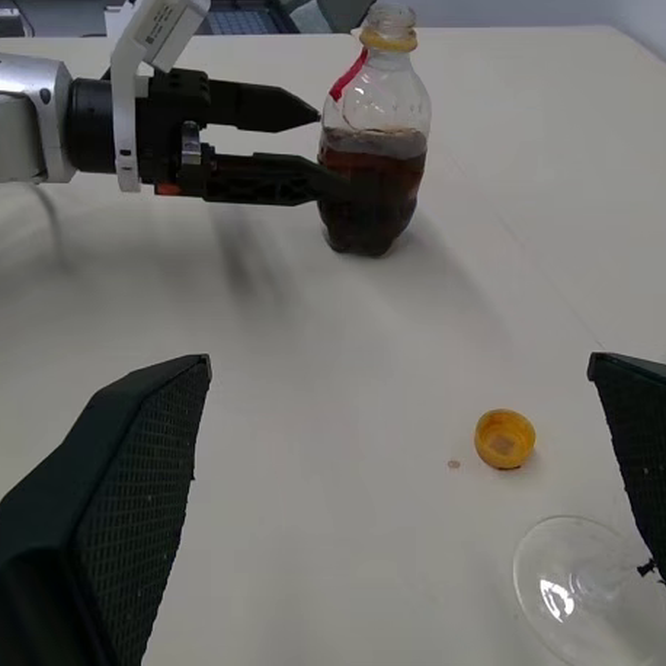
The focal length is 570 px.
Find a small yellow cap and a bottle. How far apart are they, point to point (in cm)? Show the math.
Small yellow cap: at (503, 439), depth: about 28.9 cm
Bottle: at (377, 106), depth: about 31.4 cm
Offset in the image plane: about 19.0 cm
Depth offset = 31.4 - 28.9 = 2.5 cm
Straight-line distance = sqrt(offset in the image plane^2 + depth offset^2) = sqrt(19.0^2 + 2.5^2) = 19.2 cm
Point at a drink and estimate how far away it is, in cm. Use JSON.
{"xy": [384, 163], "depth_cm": 33.0}
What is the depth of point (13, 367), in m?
0.298
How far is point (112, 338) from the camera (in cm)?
31.7
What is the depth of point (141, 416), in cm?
7.3
